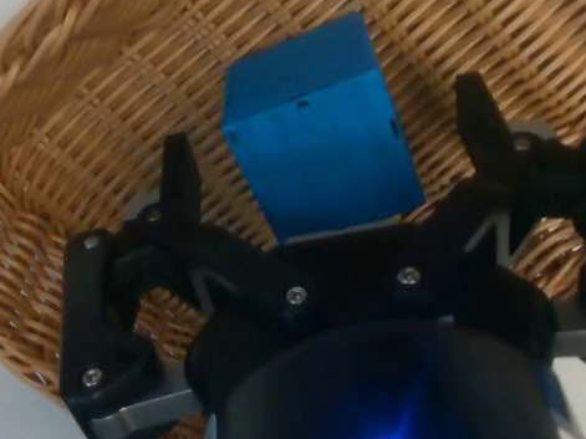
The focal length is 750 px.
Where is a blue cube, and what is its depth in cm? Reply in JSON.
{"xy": [320, 133], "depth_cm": 22.3}
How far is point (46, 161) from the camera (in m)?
0.294
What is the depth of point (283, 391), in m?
0.118
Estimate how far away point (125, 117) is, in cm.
28.4
